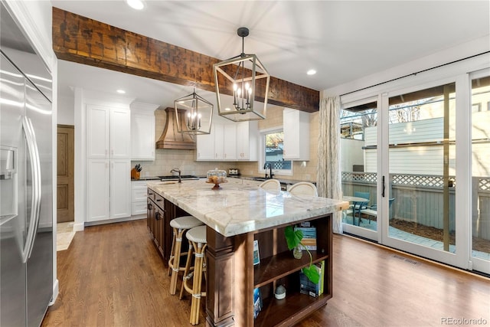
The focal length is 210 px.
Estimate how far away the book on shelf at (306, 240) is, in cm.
181.9
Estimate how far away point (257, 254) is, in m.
1.575
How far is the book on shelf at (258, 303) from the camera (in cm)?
150.9
